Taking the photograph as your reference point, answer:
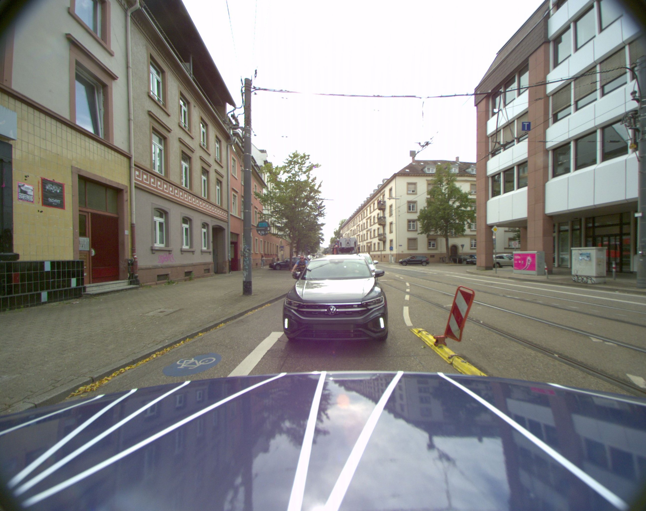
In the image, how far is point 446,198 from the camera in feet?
109

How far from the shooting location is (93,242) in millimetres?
7494

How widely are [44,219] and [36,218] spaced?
30cm

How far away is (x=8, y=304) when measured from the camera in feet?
16.9

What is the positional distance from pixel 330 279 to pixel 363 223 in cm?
6246

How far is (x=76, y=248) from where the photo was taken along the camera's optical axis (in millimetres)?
6840

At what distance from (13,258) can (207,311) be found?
4.42 m

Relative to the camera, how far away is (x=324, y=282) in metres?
5.63

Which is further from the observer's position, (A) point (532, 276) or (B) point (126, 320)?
(A) point (532, 276)

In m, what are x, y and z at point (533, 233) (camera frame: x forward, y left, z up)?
(14.95, -13.82, 1.63)

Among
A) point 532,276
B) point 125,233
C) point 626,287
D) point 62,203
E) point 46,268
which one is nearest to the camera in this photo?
point 46,268

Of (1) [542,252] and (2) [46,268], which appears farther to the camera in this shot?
(1) [542,252]

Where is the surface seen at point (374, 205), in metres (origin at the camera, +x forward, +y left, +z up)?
(54.08, -12.03, 12.43)

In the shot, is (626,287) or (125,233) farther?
(626,287)

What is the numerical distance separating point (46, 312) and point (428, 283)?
1475cm

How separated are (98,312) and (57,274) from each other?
155 cm

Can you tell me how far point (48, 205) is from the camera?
238 inches

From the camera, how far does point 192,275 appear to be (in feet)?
41.1

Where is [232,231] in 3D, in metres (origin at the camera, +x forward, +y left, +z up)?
(19.50, 7.90, 2.24)

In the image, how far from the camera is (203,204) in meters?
14.6

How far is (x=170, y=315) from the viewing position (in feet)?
20.1

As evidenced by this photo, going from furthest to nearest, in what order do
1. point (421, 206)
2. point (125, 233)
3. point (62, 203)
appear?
point (421, 206)
point (125, 233)
point (62, 203)

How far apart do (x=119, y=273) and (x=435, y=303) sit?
11.3m
